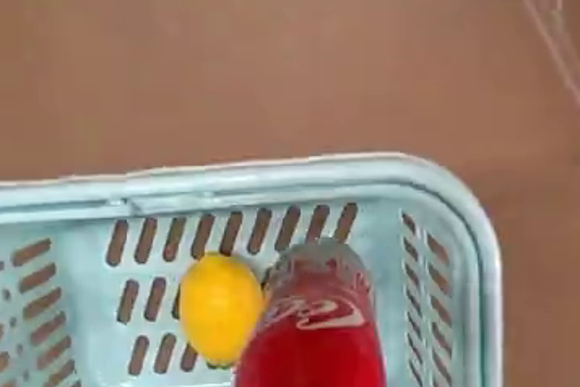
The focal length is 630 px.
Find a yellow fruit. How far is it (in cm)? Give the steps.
Pixel: (221, 293)
Edge pixels: (196, 348), (239, 260)
Size in the image = sqrt((239 - 196)^2 + (348 - 260)^2) = 98 px
Actual size: about 7.0 cm
Distance = focal length * actual size / size in the image = 630 * 7.0 / 98 = 45.0 cm
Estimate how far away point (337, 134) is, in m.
0.463
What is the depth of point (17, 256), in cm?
41.9
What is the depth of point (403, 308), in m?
0.492
